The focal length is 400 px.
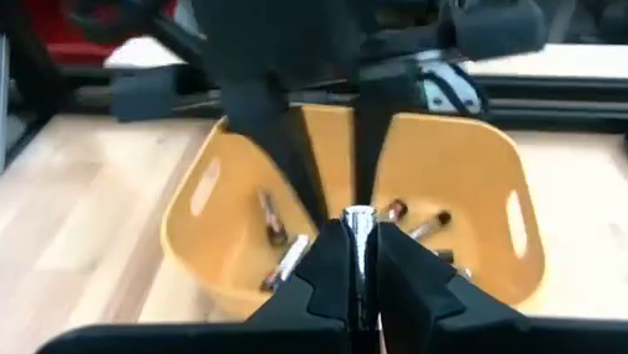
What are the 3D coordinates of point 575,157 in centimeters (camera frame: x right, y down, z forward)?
(23.5, -1.7, 35.0)

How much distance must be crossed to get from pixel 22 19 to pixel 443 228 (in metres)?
0.403

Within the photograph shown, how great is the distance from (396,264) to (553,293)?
0.782 feet

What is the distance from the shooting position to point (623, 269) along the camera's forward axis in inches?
10.70

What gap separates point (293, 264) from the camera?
0.271 metres

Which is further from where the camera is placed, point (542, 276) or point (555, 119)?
point (555, 119)

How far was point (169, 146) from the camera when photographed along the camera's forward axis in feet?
1.253

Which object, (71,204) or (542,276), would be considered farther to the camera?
(71,204)

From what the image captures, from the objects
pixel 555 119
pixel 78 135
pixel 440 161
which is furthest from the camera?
pixel 78 135

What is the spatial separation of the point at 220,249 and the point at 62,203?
0.510 feet

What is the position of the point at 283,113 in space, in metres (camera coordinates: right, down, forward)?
(-0.013, -0.028, 0.179)

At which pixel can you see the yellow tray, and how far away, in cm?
(481,170), 26.8 cm

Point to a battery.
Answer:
(357, 234)

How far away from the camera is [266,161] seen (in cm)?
30.4

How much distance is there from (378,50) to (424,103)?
8.35 inches

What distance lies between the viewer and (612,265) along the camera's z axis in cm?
27.4

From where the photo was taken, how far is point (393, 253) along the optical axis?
8.5cm

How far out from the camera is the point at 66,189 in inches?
13.64

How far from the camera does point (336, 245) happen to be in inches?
3.60
